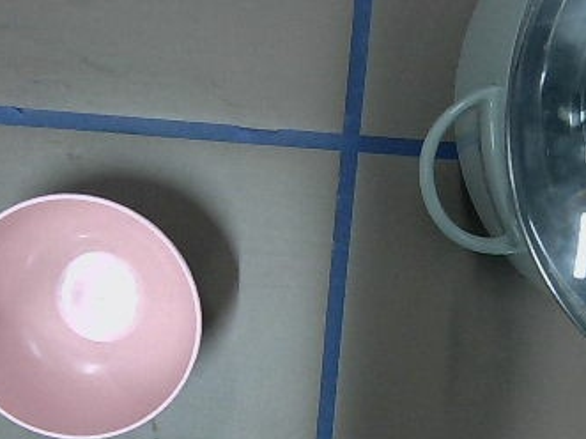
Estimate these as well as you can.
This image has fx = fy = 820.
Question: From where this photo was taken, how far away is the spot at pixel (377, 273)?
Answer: 48 centimetres

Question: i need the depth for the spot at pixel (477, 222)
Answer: 47 centimetres

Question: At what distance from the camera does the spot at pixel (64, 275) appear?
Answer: 48 centimetres

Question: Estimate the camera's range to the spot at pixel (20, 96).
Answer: 47 centimetres

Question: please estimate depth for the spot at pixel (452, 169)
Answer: 47 centimetres

